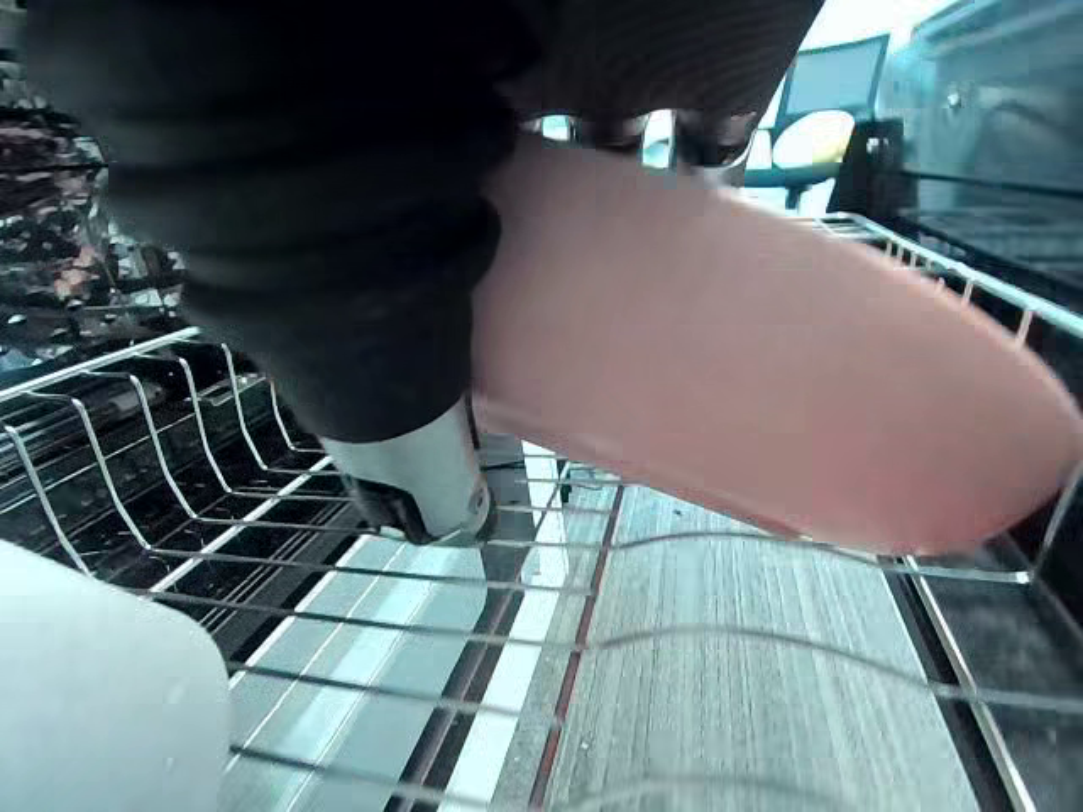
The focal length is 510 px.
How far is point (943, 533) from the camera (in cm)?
8.0
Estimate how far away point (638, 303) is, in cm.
6.8
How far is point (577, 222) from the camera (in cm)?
6.5
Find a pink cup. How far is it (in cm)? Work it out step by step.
Location: (762, 373)
Endpoints: (719, 510), (818, 231)
Size in the image = sqrt((818 - 719)^2 + (510 - 231)^2) = 296 px
Actual size ≈ 4.3 cm
Distance from the camera = focal length * actual size / size in the image = 510 * 4.3 / 296 = 7.4 cm
